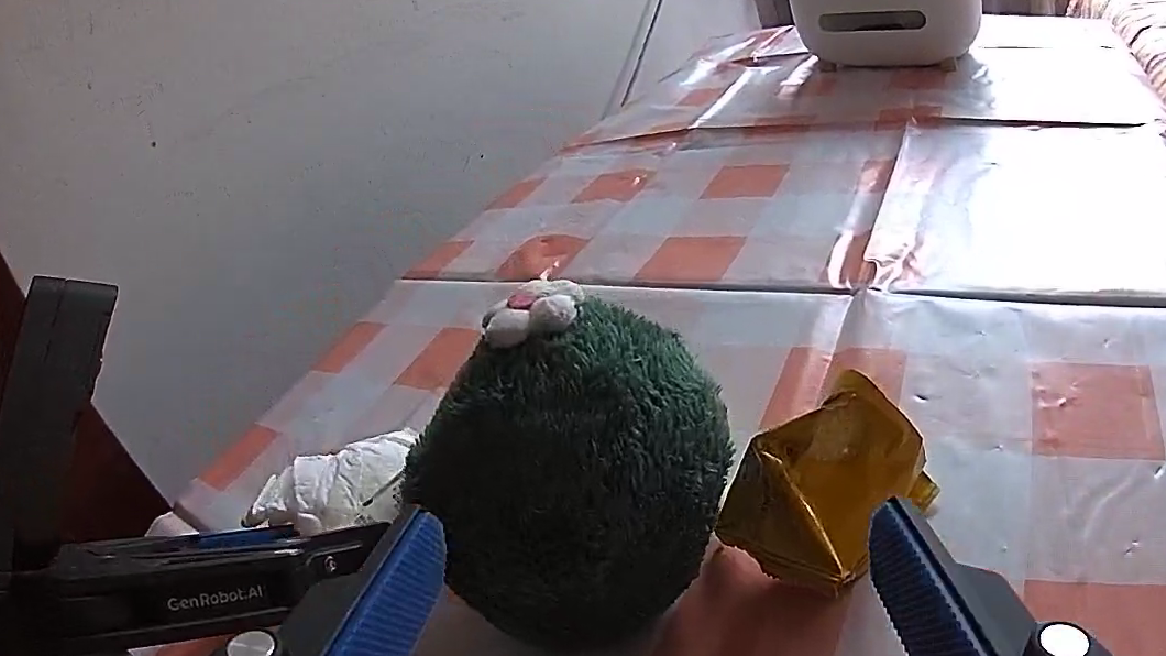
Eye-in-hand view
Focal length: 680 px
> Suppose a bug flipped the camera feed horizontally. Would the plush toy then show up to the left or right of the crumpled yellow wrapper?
Right.
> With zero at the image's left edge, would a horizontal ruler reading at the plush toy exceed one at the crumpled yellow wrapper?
No.
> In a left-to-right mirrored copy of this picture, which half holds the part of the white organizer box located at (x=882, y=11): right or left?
Left.
